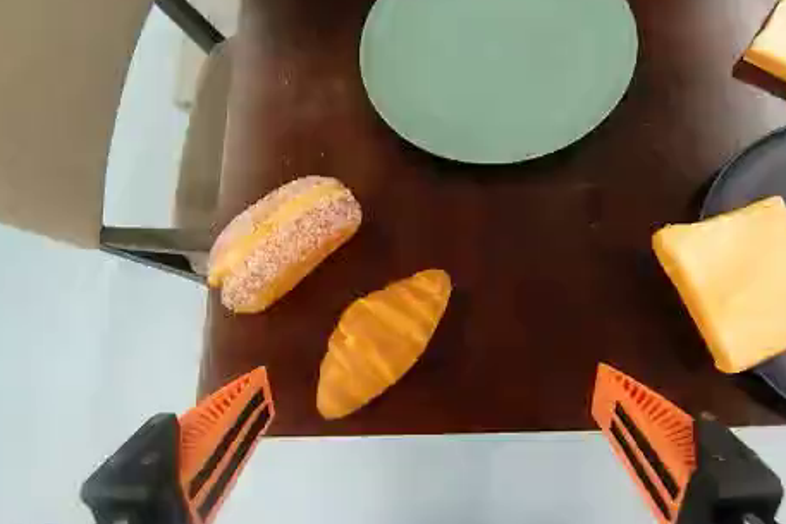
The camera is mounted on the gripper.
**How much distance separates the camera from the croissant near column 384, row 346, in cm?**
About 30 cm from the camera.

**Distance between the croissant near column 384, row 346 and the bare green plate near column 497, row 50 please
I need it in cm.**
approx 30 cm

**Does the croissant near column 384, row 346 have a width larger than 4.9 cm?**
Yes.

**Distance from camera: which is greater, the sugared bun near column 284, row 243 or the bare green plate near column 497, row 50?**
The bare green plate is further away.

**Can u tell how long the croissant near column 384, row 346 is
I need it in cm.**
Somewhere around 14 cm.

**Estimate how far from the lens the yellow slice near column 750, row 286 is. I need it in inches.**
11 in.

